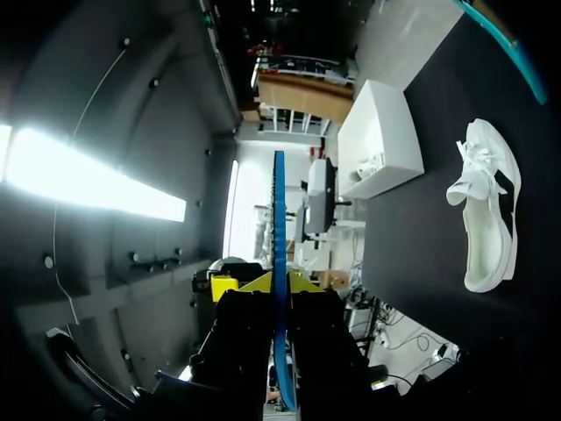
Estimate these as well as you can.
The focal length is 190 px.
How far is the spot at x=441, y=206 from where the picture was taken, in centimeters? Around 32 centimeters.
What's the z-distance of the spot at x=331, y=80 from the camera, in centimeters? Around 279 centimeters.
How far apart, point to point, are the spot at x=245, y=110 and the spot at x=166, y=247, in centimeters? Around 385 centimeters.
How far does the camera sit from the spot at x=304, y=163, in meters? Around 4.94 meters.
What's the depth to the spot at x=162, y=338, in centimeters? Around 254 centimeters.
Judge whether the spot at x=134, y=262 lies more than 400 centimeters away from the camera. No.
